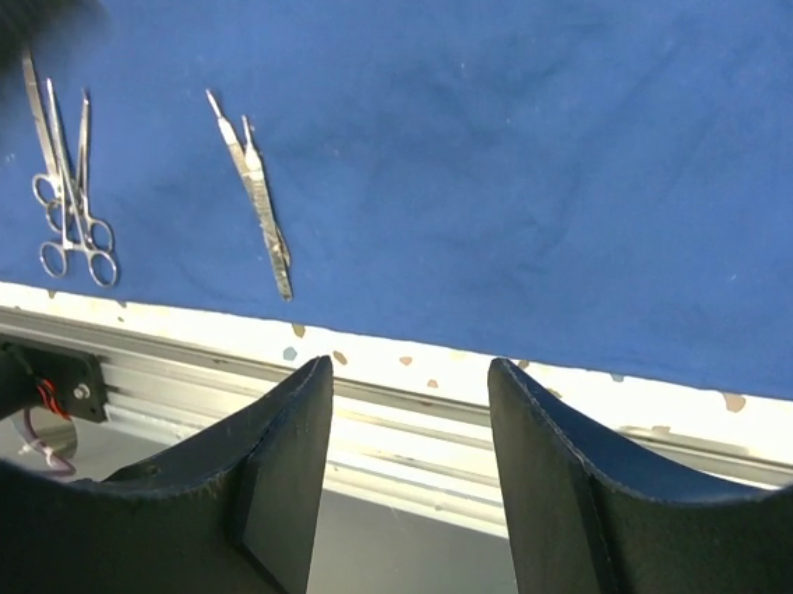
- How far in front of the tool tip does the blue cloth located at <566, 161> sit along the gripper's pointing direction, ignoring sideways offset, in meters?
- 0.158 m
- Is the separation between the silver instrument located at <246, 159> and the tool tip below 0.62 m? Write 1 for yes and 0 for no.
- 1
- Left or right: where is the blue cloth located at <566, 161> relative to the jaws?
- right
